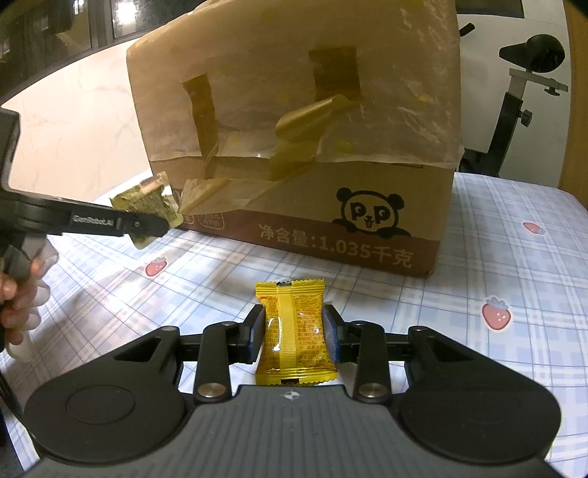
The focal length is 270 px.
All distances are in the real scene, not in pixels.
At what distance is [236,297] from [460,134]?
0.186 m

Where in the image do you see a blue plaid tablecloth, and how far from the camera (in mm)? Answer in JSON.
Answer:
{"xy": [496, 257], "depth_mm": 195}

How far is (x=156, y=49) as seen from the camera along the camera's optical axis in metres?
0.171

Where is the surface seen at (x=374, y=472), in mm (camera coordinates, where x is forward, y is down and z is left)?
(33, 38, -14)

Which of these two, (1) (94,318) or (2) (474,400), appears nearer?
(2) (474,400)

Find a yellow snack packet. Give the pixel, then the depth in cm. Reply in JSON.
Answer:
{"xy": [294, 327], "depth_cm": 13.3}

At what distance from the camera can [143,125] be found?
23.6 cm

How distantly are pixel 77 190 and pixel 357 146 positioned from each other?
47.89 inches

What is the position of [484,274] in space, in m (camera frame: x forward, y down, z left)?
(0.182, 0.025, -0.154)

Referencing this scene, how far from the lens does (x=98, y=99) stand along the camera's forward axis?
0.783 meters

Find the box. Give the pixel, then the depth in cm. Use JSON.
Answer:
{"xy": [294, 129], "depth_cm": 13.8}

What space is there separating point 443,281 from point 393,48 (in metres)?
0.162

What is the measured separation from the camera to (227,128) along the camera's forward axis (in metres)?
0.190

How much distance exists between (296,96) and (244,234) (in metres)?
0.138

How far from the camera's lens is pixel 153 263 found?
0.814ft

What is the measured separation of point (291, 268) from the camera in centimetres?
22.0

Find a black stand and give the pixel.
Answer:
[514,92]

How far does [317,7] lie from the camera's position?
0.366 feet

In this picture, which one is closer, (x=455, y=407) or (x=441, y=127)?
(x=455, y=407)

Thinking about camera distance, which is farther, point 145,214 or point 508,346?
point 145,214

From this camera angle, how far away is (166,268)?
23.8cm
